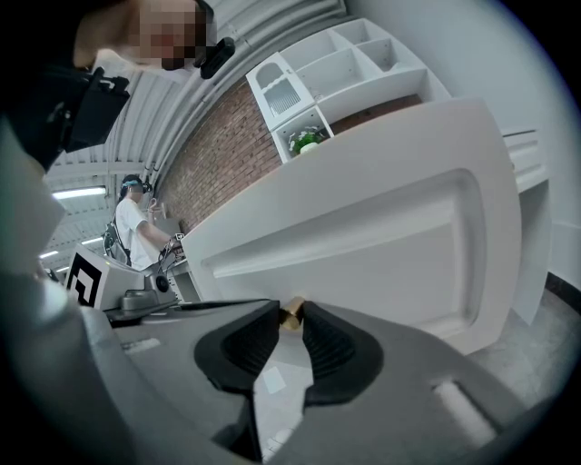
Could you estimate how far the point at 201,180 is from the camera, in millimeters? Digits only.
1487
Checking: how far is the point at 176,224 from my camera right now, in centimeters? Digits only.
181.7
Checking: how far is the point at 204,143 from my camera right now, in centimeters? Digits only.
137.4
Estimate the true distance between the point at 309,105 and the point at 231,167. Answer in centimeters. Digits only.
97.7
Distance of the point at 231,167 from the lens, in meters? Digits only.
1.248
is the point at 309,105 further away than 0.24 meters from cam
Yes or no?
Yes
